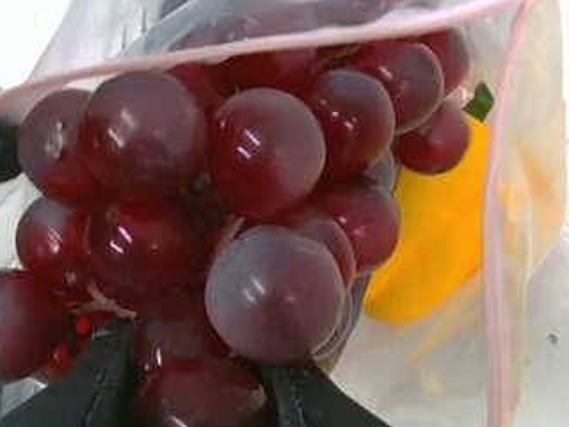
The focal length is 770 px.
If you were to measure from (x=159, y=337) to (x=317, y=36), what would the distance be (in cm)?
6.0

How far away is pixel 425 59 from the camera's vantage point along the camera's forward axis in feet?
0.526

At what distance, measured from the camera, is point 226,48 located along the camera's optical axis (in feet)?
0.432

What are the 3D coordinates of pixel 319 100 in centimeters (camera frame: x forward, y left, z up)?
(14.2, -0.6, 2.0)

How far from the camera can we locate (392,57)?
0.157 metres

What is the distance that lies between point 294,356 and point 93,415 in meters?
0.033

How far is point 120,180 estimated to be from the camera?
0.120 m

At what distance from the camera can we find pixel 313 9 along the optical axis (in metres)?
0.146

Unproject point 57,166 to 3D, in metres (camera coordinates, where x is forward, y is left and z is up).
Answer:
(0.127, 0.038, 0.008)

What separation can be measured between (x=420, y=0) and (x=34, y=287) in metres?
0.093

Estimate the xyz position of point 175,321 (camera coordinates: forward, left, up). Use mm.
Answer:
(122, 18, -17)

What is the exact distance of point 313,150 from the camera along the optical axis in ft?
0.423

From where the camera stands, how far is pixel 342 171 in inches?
5.64

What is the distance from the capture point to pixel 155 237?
0.122 metres

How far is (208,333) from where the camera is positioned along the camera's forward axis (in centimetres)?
12.1
